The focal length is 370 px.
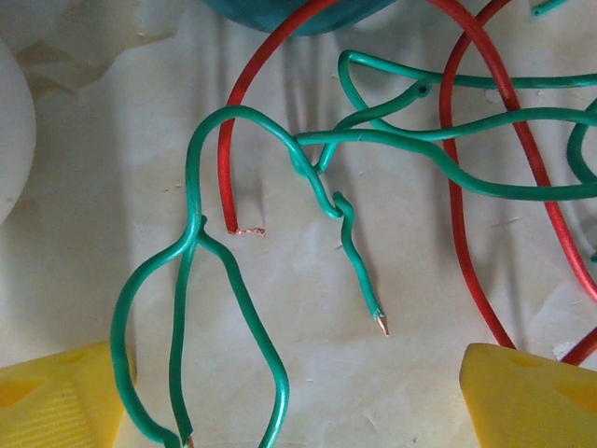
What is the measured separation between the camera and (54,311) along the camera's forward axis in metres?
0.096

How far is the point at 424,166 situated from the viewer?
0.112 m

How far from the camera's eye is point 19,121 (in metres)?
0.096

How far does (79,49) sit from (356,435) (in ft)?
0.447

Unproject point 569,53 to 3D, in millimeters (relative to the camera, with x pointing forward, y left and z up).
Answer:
(124, -94, 59)

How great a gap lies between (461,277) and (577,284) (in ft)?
0.122

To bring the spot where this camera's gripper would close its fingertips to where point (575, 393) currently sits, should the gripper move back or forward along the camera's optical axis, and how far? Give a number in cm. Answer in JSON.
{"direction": "back", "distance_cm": 2.4}

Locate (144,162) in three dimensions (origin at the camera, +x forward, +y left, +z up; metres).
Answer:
(0.105, 0.042, 0.018)

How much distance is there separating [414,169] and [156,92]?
8.1cm

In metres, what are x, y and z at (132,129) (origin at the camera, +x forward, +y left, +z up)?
(0.106, 0.046, 0.028)

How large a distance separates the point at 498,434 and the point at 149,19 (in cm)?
14.5

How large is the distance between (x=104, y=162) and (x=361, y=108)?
7.7 centimetres

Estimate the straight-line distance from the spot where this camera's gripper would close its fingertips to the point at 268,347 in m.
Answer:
0.008

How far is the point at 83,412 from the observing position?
75 millimetres

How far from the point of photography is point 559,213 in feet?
0.356

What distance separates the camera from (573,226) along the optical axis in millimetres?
113

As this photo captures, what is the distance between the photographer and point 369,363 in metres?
0.100

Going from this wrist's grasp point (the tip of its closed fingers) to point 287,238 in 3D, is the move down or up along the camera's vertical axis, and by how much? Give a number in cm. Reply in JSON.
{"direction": "up", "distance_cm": 3.1}

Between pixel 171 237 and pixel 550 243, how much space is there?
0.113 m

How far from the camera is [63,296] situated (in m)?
0.097

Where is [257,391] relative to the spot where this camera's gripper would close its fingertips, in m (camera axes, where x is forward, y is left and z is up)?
(0.003, 0.010, -0.009)

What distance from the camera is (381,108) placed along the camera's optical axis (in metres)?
0.110
